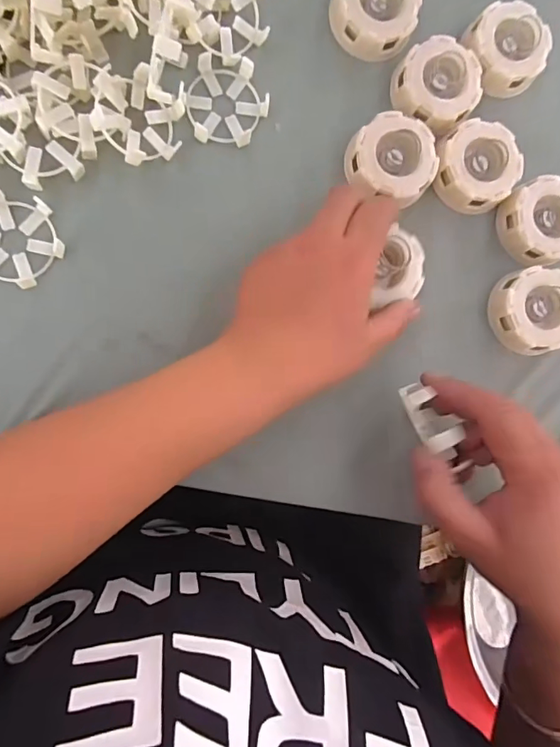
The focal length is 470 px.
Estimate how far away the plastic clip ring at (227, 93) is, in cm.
31.9
